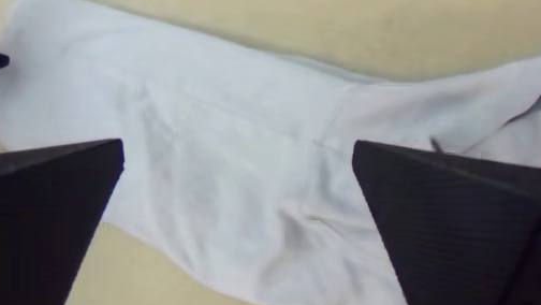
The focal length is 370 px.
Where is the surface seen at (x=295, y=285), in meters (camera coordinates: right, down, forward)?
(0.019, 0.096, 0.253)

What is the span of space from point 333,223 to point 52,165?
21.0 cm

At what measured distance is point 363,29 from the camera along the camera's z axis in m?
0.261

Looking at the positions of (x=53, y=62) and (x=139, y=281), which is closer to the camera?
(x=139, y=281)

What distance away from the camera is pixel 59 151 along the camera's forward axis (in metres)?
0.074

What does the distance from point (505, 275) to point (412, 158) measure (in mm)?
36

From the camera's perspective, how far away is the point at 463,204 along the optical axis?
2.51 inches

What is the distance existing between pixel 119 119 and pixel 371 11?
0.768 ft

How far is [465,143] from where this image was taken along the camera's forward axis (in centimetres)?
23.2

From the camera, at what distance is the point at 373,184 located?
0.101 metres

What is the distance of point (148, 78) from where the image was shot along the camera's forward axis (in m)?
0.309

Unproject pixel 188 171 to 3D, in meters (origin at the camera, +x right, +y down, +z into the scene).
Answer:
(-0.064, 0.016, 0.288)

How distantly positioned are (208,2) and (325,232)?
214mm

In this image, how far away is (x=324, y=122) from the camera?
262 mm

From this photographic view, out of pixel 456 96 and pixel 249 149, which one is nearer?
pixel 456 96

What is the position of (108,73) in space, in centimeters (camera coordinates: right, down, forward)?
(-15.4, -7.0, 32.3)

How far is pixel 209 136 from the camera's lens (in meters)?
0.286

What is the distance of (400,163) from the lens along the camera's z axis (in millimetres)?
85

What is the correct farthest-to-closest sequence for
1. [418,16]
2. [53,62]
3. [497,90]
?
[53,62] > [418,16] > [497,90]

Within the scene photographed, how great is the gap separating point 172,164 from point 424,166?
0.243m

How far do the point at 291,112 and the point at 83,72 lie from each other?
218 millimetres

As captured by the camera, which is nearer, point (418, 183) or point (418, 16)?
point (418, 183)

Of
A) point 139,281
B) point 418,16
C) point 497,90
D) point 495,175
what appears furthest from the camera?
point 139,281
